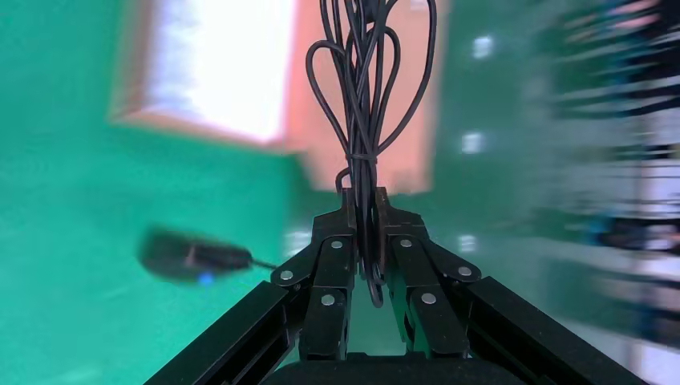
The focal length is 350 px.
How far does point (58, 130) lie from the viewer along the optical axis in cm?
26.3

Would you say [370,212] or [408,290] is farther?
[370,212]

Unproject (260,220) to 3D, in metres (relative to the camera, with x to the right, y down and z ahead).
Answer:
(-0.088, 0.026, 0.374)

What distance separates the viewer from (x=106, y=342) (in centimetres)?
28.8

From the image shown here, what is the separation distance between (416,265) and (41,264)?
298 mm

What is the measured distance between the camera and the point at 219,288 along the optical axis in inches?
13.68

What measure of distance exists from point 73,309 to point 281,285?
0.895 ft

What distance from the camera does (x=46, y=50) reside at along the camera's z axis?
255 mm

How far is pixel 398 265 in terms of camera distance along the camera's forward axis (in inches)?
4.08

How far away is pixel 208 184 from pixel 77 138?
0.352 ft

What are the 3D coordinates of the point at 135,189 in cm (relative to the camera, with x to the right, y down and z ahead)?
(-17.7, -0.6, 29.9)

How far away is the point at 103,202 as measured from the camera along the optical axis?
11.21 inches

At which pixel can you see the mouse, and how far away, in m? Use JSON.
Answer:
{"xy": [188, 257], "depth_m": 0.328}

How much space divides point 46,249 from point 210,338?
27.0cm

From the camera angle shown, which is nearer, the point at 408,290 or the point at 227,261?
the point at 408,290

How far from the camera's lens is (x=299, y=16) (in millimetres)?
383

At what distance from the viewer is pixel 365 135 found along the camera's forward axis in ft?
0.458

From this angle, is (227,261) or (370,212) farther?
(227,261)
